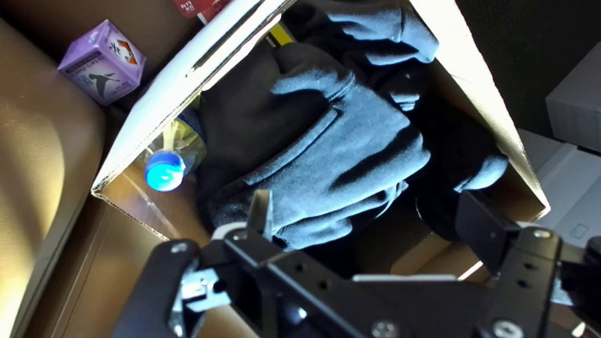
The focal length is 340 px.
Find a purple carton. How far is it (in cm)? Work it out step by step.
Pixel: (103, 63)
Endpoints: (77, 39), (130, 92)
Apparent size = sqrt((130 - 77)^2 + (92 - 39)^2) = 75 px
Actual size ≈ 8.6 cm
Distance = focal length * actual size / apparent size = 340 * 8.6 / 75 = 39.0 cm
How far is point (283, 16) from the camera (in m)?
0.401
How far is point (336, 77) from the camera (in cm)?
31.9
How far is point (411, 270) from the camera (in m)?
0.496
